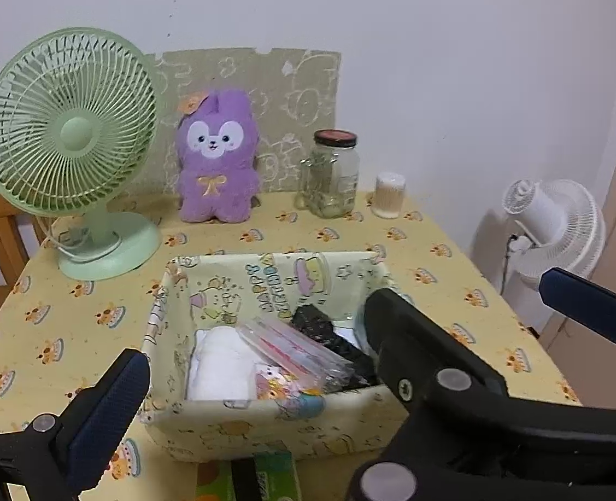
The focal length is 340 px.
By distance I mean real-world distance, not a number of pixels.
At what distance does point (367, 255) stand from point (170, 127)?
43.8 centimetres

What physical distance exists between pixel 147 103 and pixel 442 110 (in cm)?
57.4

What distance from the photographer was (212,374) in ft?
0.849

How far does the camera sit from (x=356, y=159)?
1.783 feet

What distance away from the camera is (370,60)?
550 mm

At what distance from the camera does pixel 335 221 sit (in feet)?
1.861

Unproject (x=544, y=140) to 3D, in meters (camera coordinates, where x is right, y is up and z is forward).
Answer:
(0.658, 0.302, 0.725)

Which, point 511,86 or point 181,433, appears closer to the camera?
point 181,433

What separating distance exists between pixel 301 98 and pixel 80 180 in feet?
1.344

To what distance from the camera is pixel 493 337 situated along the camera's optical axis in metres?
0.357

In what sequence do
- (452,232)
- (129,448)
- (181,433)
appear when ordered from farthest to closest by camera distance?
(452,232)
(129,448)
(181,433)

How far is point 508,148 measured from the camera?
715 mm

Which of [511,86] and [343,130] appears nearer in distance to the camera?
[343,130]

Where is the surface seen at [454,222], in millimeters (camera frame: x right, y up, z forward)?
(374, 72, 801)

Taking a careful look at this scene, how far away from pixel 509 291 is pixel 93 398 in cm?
127.5

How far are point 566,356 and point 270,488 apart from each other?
4.566 feet

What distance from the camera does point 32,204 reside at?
27.8 centimetres

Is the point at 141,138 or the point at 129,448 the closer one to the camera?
the point at 129,448

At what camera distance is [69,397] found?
9.58 inches

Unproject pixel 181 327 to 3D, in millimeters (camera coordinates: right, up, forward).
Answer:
(-110, -68, 274)

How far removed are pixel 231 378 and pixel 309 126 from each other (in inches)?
19.08

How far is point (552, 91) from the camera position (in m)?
0.647

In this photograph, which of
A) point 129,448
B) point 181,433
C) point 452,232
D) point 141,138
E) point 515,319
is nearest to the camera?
point 181,433
